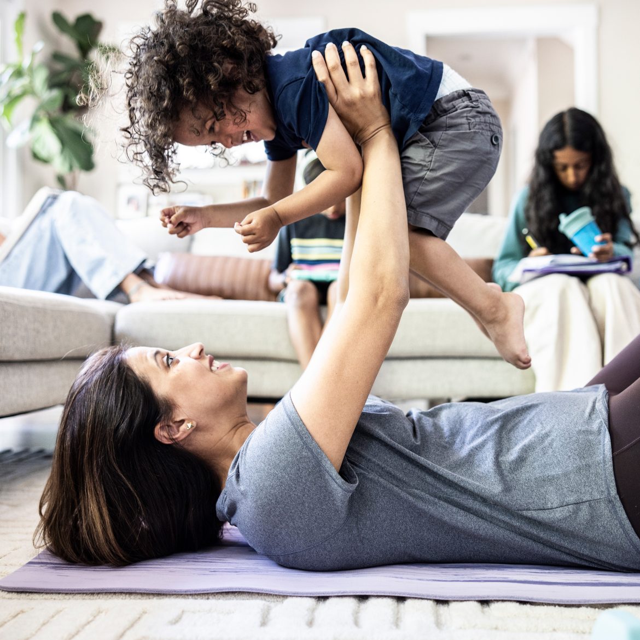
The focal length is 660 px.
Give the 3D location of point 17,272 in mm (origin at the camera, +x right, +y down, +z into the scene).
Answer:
(-1088, -170, 2393)

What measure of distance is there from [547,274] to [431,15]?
10.1 feet

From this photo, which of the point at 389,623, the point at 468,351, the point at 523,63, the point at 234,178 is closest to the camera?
the point at 389,623

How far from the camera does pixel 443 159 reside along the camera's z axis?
3.98 feet

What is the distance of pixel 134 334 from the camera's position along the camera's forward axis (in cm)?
225

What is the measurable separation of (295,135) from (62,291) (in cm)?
168

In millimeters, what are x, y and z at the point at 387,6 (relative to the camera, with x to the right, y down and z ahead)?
(481, -2231, 4734)

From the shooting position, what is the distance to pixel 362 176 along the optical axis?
1.14 m

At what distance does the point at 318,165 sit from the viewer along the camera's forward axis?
2.21 meters

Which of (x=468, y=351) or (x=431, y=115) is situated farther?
(x=468, y=351)

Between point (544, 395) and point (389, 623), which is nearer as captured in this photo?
point (389, 623)

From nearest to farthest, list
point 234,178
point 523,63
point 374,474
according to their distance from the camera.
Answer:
point 374,474, point 234,178, point 523,63

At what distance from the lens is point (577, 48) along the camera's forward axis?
15.2 ft

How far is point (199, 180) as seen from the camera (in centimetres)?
494

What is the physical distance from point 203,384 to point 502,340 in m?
0.63

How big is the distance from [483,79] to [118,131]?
7151mm

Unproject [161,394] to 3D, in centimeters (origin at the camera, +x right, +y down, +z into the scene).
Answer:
(-24, 11, 100)

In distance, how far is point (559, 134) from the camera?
2.65 m

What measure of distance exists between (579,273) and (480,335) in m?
0.44

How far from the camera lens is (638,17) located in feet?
14.9

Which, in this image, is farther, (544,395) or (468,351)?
(468,351)

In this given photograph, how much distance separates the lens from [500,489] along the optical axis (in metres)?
0.91

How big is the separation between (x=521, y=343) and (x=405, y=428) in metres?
0.45
